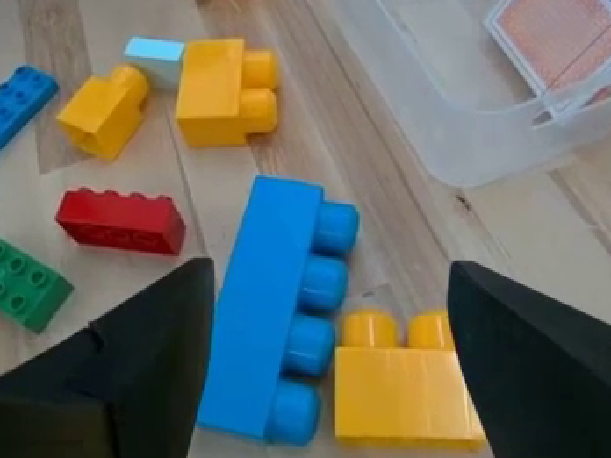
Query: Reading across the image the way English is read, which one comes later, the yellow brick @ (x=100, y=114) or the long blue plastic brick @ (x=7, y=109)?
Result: the yellow brick
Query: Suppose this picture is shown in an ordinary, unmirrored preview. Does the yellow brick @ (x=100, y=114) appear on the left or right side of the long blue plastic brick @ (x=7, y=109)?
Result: right
